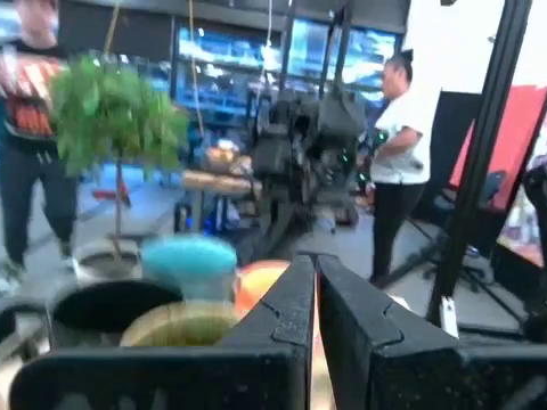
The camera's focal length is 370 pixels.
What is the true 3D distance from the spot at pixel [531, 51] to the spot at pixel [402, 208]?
Approx. 2.84 metres
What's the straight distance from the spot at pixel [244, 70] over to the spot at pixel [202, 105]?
Approx. 0.73 metres
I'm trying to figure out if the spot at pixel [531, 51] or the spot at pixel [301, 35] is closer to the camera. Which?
The spot at pixel [531, 51]
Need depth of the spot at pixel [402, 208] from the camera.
Approx. 2.38 metres
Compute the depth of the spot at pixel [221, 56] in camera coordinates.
Approx. 4.83 metres
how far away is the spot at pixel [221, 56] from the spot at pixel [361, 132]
Approx. 4.78 metres
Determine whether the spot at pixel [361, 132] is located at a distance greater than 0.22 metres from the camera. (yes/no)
Yes
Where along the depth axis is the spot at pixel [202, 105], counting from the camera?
Approx. 4.93 metres
